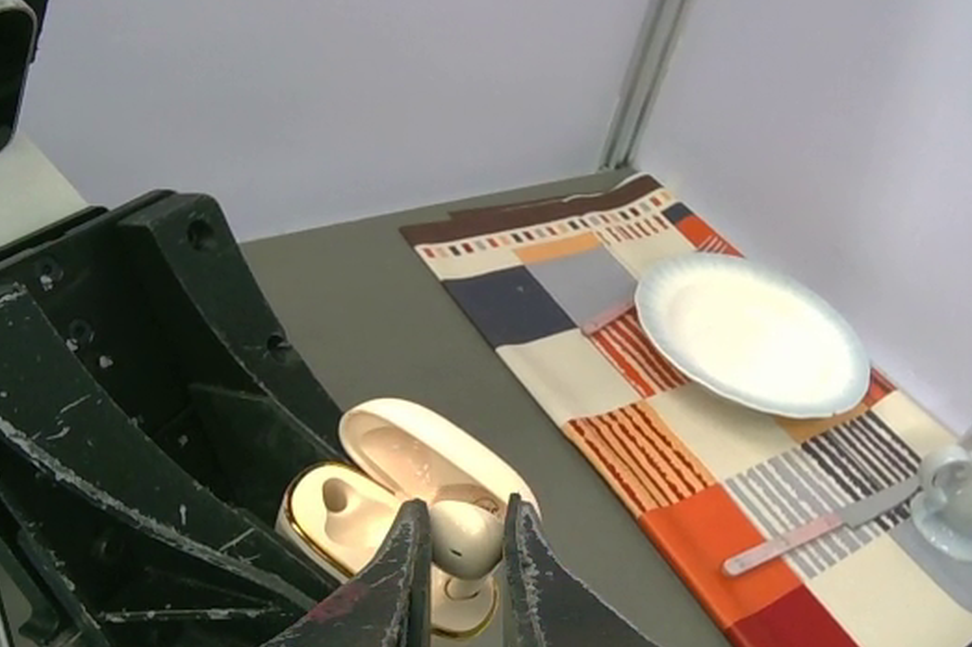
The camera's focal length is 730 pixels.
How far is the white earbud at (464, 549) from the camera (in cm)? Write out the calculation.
Actual size ≈ 1.1 cm
Edge pixels: (433, 549), (501, 549)
Apparent size = 501 - 433 = 68 px
Distance from the camera = focal length × actual size / apparent size = 730 × 1.1 / 68 = 11.8 cm
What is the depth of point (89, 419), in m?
0.144
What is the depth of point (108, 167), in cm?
57.3
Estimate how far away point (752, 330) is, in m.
0.663
